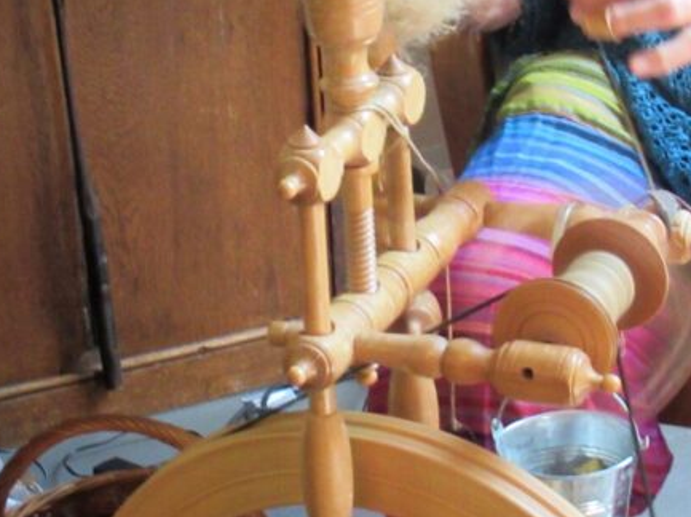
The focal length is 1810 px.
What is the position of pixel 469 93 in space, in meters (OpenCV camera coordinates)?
(0.10, -0.13, 1.46)

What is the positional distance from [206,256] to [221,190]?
0.08 metres

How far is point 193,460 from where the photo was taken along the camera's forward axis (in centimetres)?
102

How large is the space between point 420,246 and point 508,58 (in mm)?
480

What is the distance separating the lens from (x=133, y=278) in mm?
2129

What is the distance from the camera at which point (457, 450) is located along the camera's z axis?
0.96 m

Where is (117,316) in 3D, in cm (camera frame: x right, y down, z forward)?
(-27, 7, 214)

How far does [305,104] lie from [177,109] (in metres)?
0.15

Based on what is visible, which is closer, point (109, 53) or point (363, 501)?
point (363, 501)

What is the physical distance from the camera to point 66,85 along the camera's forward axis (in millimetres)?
1979

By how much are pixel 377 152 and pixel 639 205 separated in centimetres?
21

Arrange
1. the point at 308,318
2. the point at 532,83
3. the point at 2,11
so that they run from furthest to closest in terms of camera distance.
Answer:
1. the point at 2,11
2. the point at 532,83
3. the point at 308,318

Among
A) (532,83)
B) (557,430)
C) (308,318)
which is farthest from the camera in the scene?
(532,83)

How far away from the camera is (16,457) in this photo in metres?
1.56

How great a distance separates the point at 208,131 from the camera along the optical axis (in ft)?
6.81

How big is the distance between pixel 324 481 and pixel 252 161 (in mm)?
1161

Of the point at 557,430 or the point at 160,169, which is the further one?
the point at 160,169

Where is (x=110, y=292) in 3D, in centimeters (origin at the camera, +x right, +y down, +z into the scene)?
(-27, 4, 211)

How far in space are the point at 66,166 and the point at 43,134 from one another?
0.05 meters

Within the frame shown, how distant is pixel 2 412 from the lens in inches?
83.7

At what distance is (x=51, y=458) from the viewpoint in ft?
6.93

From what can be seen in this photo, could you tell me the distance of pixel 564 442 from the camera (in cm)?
114

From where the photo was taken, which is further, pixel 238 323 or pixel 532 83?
pixel 238 323
